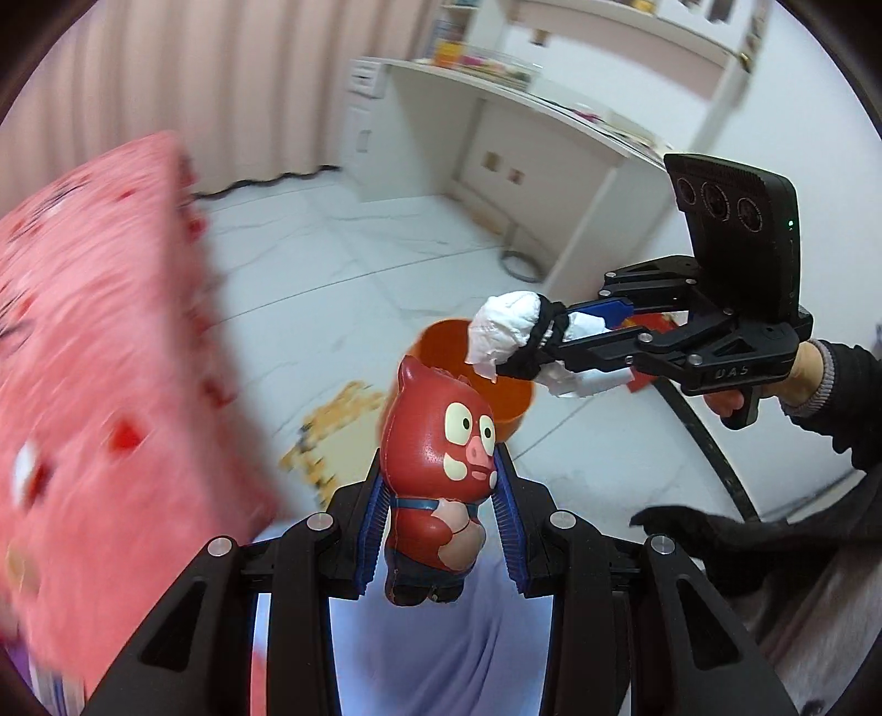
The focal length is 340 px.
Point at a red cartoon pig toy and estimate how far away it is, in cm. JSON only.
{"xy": [439, 433], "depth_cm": 9.7}
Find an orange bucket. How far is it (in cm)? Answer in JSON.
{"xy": [442, 346], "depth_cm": 62.3}
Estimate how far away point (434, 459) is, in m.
0.093
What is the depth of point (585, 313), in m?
0.152
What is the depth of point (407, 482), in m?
0.092
